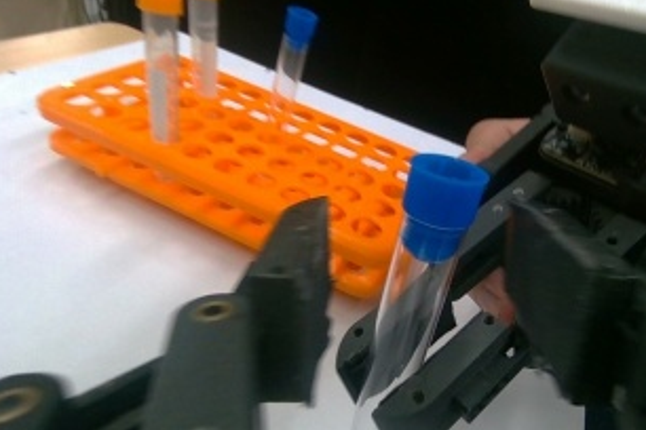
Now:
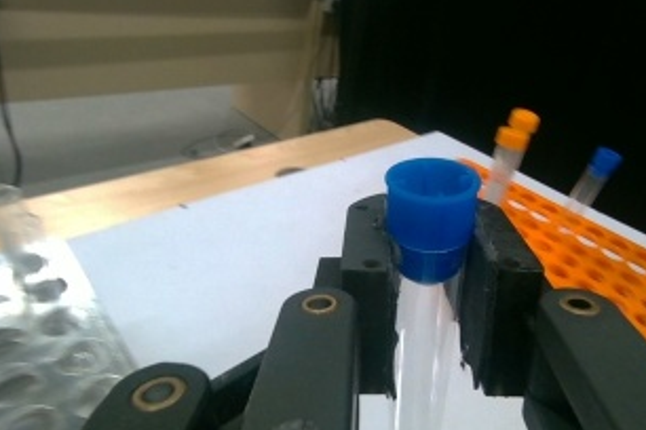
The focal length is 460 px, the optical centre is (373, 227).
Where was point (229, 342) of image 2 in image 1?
out of view
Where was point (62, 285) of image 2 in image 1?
out of view
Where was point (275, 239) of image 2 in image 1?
out of view
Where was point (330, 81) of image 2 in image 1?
out of view
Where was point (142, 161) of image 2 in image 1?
out of view
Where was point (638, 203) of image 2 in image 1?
[443, 104]
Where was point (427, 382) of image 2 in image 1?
moved
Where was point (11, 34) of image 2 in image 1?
out of view
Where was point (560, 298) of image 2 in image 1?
on the gripper
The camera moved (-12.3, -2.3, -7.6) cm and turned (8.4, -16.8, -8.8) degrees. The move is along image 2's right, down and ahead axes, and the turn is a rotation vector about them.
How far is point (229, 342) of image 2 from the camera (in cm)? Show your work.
Match in image 1: out of view, so can't triangulate
Estimated depth ≈ 29.7 cm
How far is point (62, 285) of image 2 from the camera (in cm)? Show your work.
Match in image 1: out of view, so can't triangulate
Estimated depth ≈ 21.4 cm
